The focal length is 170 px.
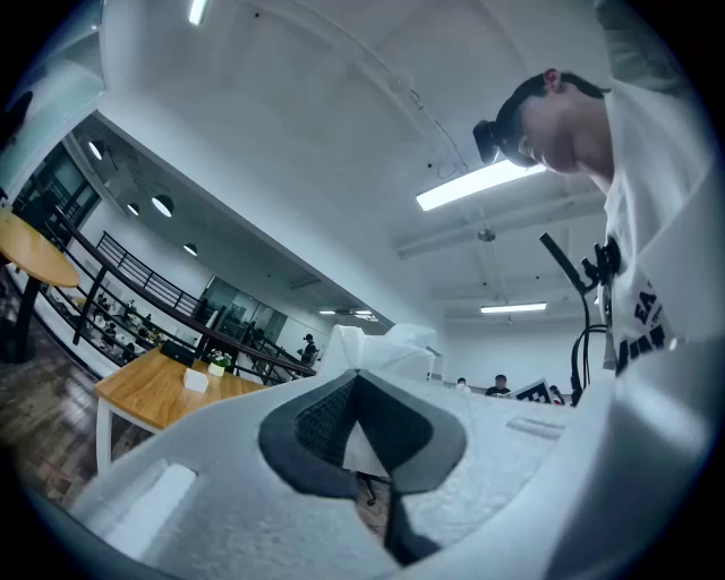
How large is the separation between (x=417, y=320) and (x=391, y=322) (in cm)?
89.8

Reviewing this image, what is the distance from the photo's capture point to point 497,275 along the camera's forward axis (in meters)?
2.872

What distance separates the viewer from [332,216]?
8.065 ft

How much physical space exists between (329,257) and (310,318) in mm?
5398

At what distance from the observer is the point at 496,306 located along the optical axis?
2740mm

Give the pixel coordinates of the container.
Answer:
(196,381)

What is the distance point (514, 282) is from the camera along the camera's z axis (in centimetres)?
284.5

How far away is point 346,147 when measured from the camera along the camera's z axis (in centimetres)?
205.5

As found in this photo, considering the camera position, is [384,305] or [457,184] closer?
[457,184]

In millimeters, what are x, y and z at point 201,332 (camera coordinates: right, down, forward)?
(-1513, 437, 1271)

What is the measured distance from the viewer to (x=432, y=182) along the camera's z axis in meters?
2.114

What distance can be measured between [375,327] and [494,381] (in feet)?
13.013

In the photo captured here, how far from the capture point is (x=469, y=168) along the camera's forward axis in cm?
171.5

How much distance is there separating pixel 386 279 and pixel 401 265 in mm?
585

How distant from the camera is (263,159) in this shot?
1802mm

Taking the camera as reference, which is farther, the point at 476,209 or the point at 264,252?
the point at 264,252

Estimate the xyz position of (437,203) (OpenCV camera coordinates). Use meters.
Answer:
(0.788, -0.839, 1.526)

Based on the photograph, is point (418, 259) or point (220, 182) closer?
point (220, 182)

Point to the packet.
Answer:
[373,344]
